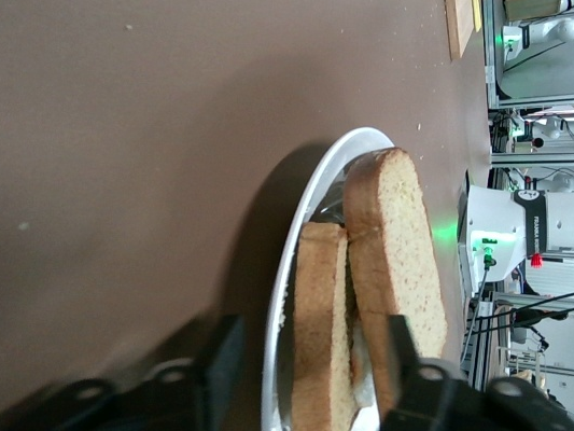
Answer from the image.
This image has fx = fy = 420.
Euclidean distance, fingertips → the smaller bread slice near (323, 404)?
2.9 centimeters
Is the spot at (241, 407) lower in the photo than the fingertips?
yes
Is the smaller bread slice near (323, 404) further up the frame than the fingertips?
no
